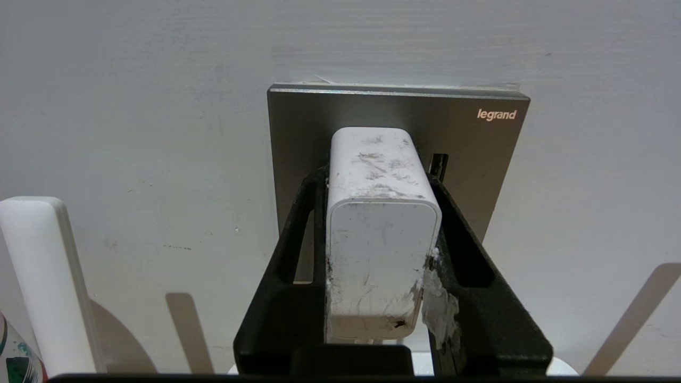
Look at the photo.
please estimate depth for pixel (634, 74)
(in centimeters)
Around 11.8 centimeters
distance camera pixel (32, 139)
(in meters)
Around 0.132 meters
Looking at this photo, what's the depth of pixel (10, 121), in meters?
Around 0.128 meters
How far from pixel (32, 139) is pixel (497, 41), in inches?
Around 6.8 inches
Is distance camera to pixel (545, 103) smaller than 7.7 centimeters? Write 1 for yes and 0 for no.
0
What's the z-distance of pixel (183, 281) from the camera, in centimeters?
Around 17.2 centimeters
